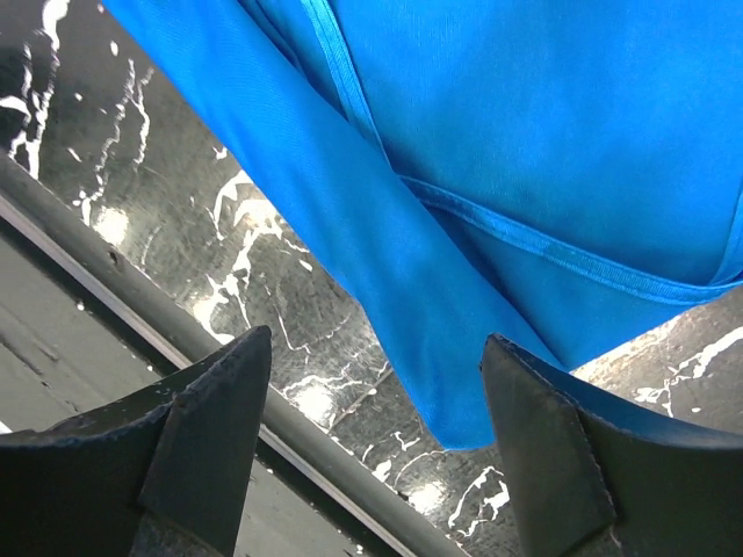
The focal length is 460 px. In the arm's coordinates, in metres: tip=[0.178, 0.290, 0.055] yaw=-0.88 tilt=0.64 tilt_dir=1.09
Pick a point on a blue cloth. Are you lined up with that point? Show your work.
Blue cloth: pixel (517, 168)
Going straight down, the gripper lands at: (384, 324)
Error right in the picture ≈ 0.042 m
Error up in the picture ≈ 0.054 m
Picture right, in the arm's axes = (cos(yaw), sin(yaw)) = (cos(-0.88), sin(-0.88)) = (0.637, -0.771)
Picture up, in the arm's axes = (-sin(yaw), cos(yaw)) = (0.771, 0.637)
Move = error right * picture right + error up * picture up = 0.042 * (0.637, -0.771) + 0.054 * (0.771, 0.637) = (0.068, 0.002) m
Goal = tip + move = (0.178, 0.290) + (0.068, 0.002) = (0.246, 0.292) m
Length of the move = sqrt(0.068^2 + 0.002^2) = 0.068 m
Lined up (within 0.02 m)? 0.068 >= 0.02, so no
